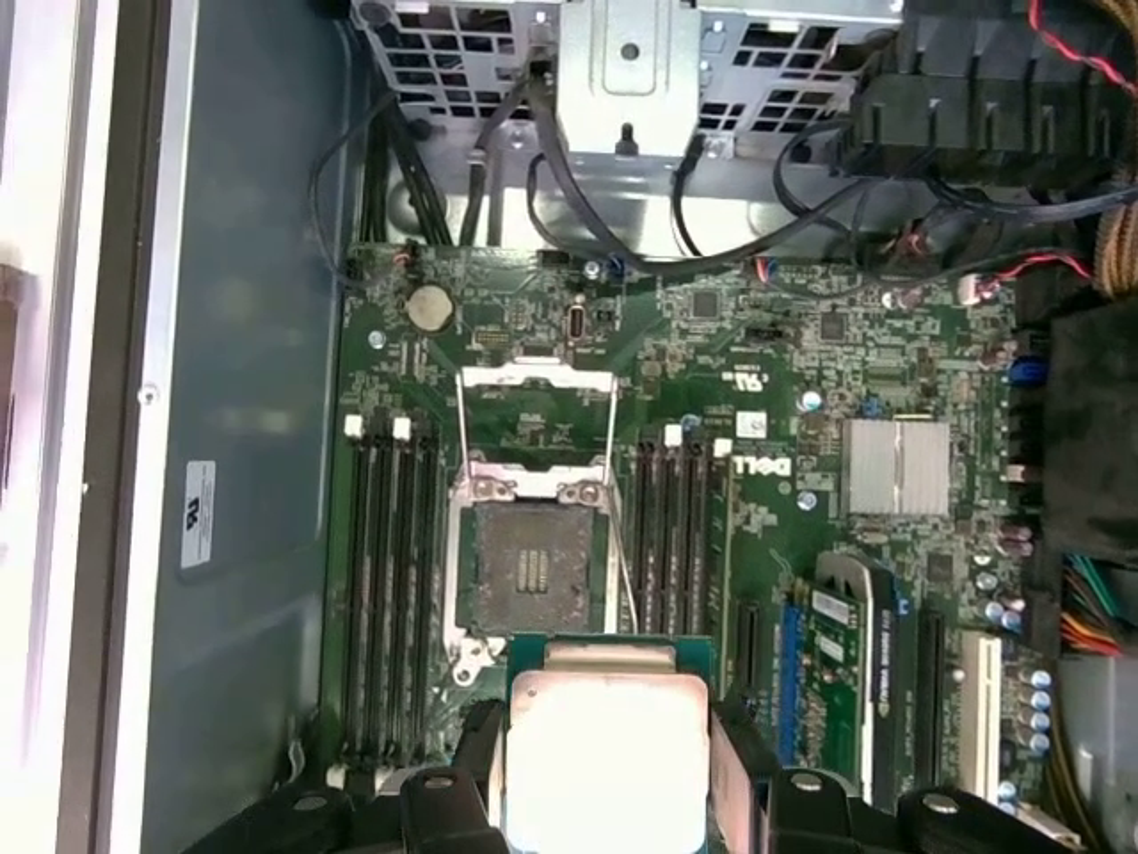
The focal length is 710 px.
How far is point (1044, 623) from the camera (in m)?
0.297
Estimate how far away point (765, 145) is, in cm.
33.7
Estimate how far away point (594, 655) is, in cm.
15.4
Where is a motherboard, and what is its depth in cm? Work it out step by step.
Pixel: (749, 461)
Endpoints: (332, 512), (1023, 542)
Span in the image = √((1023 - 332)² + (542 - 512)²) = 692 px
Physical span ≈ 30.4 cm
Distance = focal length · physical span / span in the image = 710 · 30.4 / 692 = 31.2 cm
